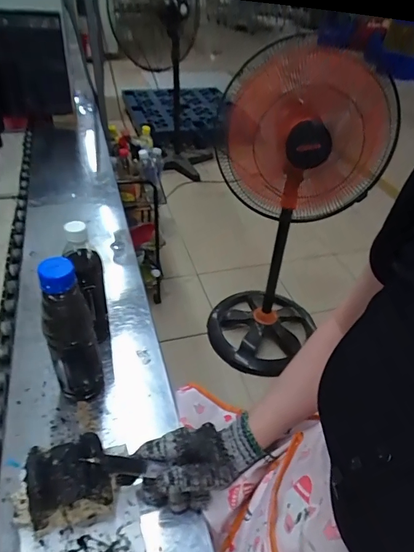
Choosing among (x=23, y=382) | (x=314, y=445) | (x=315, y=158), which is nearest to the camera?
(x=314, y=445)

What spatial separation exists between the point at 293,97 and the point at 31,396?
99.3 centimetres

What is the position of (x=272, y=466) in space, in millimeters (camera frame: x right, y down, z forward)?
(79, 230, 471)

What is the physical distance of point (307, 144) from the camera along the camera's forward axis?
3.104 feet

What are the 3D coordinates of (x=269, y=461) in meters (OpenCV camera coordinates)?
(0.076, 0.225, 0.472)

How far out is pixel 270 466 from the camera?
472 millimetres

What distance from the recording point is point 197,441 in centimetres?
45.7

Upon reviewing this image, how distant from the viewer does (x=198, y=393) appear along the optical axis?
1.874ft

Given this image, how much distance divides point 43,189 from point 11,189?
0.087 meters

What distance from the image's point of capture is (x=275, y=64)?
97.1 cm

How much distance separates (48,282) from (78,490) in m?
0.225

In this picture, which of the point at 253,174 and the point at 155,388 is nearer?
the point at 155,388

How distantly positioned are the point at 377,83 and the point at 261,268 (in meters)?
1.097

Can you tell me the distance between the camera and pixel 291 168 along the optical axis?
1.229m

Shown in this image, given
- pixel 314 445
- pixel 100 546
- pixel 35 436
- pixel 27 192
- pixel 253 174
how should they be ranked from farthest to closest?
1. pixel 253 174
2. pixel 27 192
3. pixel 35 436
4. pixel 100 546
5. pixel 314 445

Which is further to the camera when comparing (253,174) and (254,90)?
(253,174)

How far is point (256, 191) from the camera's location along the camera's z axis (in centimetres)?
128.2

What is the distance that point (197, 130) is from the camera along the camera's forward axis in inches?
108.25

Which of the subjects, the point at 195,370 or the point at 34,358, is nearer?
the point at 34,358

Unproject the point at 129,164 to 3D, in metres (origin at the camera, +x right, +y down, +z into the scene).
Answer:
(-0.277, -0.399, 1.411)

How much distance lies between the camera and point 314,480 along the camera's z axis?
347mm

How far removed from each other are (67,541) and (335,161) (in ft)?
3.213

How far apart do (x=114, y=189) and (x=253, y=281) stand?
42.72 inches
